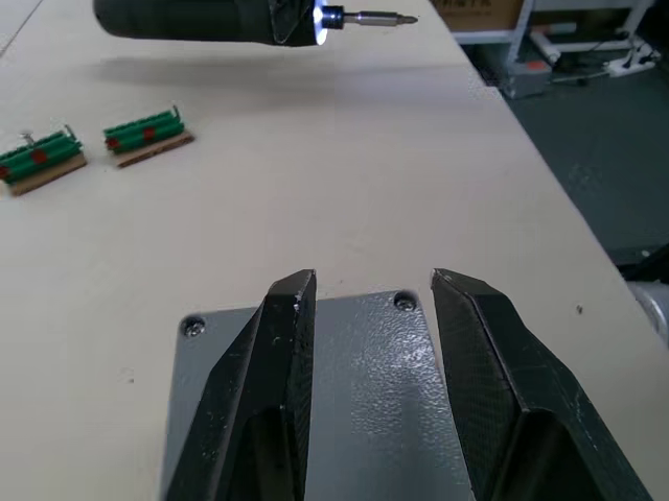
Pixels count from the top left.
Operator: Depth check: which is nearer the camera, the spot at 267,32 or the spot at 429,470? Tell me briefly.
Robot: The spot at 429,470 is the nearer one.
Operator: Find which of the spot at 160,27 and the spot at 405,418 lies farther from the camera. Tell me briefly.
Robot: The spot at 160,27 is further.
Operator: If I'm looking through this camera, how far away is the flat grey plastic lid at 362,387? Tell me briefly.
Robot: Estimated at 11.4 centimeters.
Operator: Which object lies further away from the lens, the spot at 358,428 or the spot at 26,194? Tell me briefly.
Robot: The farther one is the spot at 26,194.
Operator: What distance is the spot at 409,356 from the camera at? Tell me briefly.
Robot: It's 12.0 centimeters away.
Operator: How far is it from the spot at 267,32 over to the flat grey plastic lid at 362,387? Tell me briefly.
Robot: 26.6 centimeters or so.
